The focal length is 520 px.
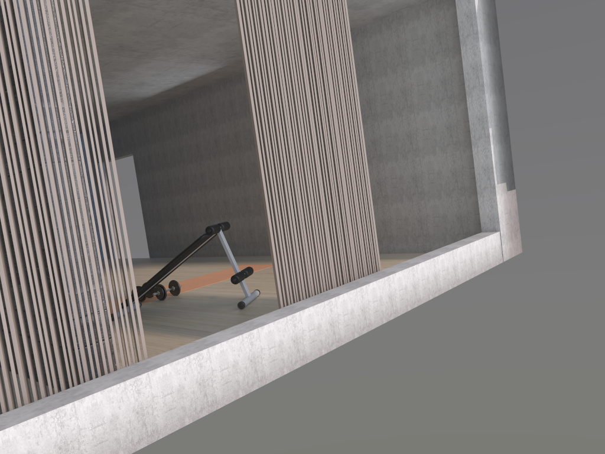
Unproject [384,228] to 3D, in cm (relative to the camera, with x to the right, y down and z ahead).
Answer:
(102, 2, 650)

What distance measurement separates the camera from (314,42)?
11.7ft

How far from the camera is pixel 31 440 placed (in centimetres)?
195

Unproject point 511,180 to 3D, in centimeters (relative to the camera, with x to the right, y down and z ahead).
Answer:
(218, -48, 548)

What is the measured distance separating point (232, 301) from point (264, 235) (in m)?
3.10

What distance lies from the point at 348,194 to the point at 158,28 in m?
2.96

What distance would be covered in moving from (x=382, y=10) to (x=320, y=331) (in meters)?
4.06

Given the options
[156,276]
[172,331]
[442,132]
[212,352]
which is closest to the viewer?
[212,352]

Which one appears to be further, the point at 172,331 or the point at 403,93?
the point at 403,93

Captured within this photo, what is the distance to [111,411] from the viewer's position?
218 cm

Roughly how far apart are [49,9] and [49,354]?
149cm

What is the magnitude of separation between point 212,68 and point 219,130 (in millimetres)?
1237

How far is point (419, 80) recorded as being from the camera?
5.88 metres

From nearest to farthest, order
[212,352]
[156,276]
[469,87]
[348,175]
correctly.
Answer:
[212,352], [348,175], [156,276], [469,87]

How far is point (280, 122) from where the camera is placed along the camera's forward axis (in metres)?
3.30

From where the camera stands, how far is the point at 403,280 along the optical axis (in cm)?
388

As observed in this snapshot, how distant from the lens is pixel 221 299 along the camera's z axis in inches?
200

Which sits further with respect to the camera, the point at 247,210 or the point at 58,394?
the point at 247,210

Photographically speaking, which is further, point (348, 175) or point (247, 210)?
point (247, 210)

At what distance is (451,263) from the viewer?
14.5 feet

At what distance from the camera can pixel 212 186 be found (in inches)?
340

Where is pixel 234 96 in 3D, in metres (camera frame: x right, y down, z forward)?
(-1.03, -1.98, 7.96)

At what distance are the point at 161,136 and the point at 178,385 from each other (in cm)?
763
